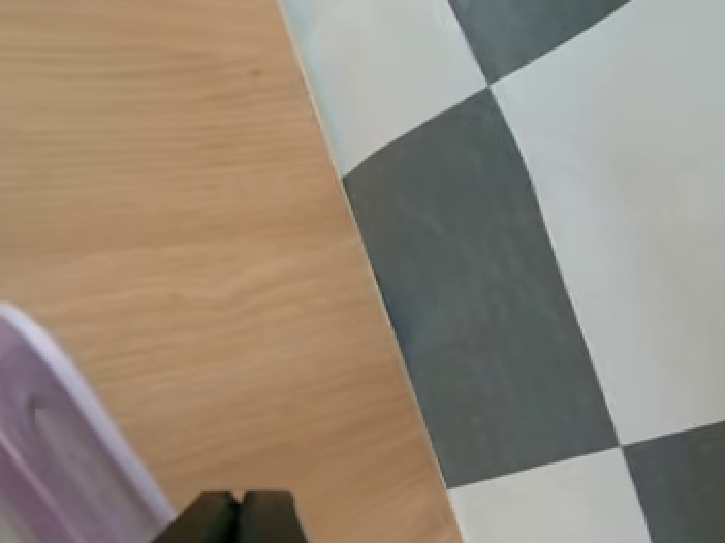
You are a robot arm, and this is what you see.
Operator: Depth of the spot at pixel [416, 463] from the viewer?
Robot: Along the camera's viewing axis, the spot at pixel [416, 463] is 350 mm out.
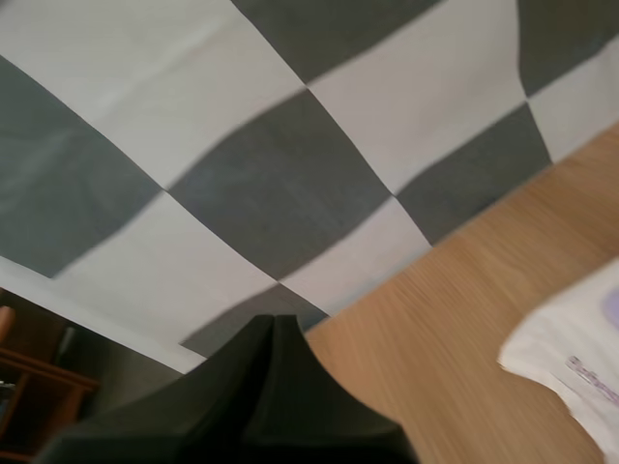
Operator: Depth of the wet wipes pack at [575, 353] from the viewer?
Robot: Along the camera's viewing axis, the wet wipes pack at [575, 353] is 239 mm out.
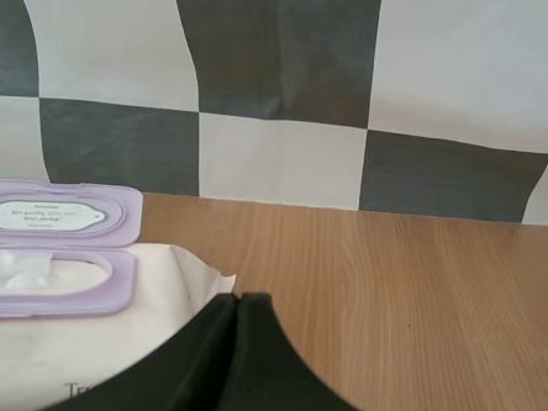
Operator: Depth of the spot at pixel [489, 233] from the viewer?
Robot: Along the camera's viewing axis, the spot at pixel [489, 233] is 436 mm out.
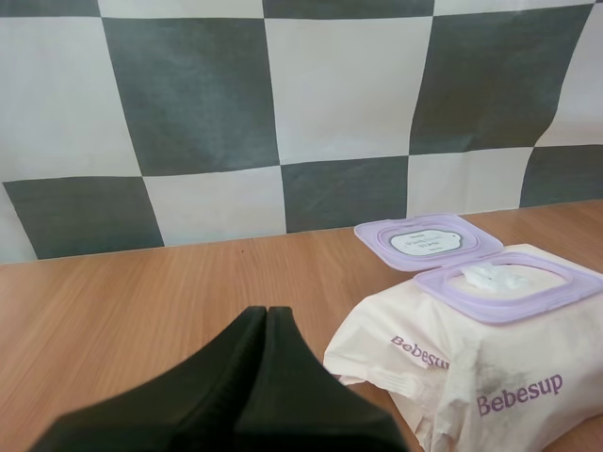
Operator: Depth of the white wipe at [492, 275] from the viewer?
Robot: Along the camera's viewing axis, the white wipe at [492, 275] is 240 mm out.
